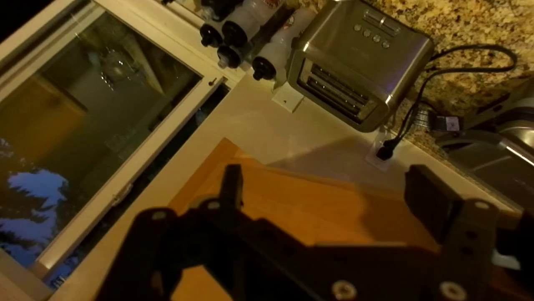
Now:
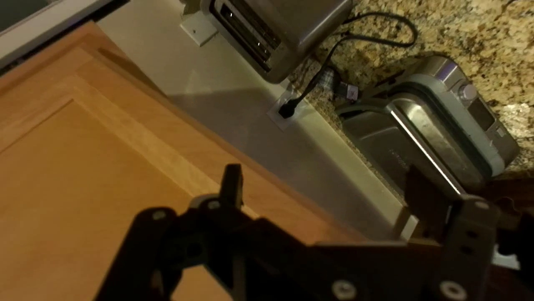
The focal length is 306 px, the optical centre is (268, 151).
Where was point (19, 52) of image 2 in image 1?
[159, 151]
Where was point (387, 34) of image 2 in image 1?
[480, 63]
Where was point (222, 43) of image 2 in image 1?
[310, 104]
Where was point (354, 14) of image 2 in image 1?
[438, 51]
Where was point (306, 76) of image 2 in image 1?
[396, 115]
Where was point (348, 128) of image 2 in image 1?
[457, 160]
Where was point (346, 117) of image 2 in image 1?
[450, 149]
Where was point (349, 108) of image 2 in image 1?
[453, 140]
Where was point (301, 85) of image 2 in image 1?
[394, 125]
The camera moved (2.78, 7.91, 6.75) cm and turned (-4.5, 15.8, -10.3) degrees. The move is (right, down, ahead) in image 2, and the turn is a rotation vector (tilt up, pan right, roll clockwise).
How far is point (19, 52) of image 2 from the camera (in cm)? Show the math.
In image 1: (159, 151)
Lens distortion: small
Without the rotation = (159, 151) rotated by (4.5, -15.8, 10.3) degrees = (54, 94)
Disparity in y = 94 - 52 = 42 px
Pixels from centre = 94 - 151 = -57 px
Depth = (focal length · move down - pixels from centre · move ahead) / disparity = (306 · 7.91 - (-57) · 6.75) / 42 = (2420.46 - (-384.75)) / 42 = 2805.21 / 42 = 66.8 cm
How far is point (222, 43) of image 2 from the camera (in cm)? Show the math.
In image 1: (310, 104)
Lens distortion: small
Without the rotation = (310, 104) rotated by (4.5, -15.8, 10.3) degrees = (236, 80)
Disparity in y = 80 - 43 = 37 px
Pixels from centre = 80 - 151 = -71 px
Depth = (focal length · move down - pixels from centre · move ahead) / disparity = (306 · 7.91 - (-71) · 6.75) / 37 = (2420.46 - (-479.25)) / 37 = 2899.71 / 37 = 78.4 cm
